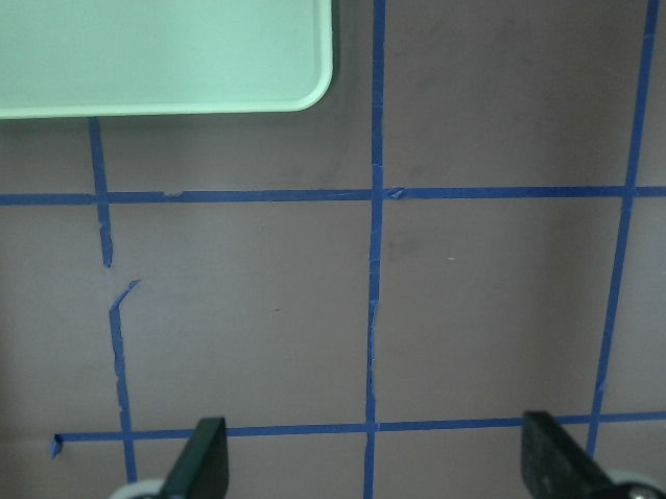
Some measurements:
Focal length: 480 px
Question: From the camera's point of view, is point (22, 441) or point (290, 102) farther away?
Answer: Point (22, 441).

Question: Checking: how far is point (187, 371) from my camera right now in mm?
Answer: Roughly 465 millimeters.

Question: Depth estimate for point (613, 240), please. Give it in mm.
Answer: Roughly 456 millimeters.

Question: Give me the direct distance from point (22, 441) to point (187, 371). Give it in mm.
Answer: Roughly 181 millimeters.

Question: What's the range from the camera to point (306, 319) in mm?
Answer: Roughly 459 millimeters.

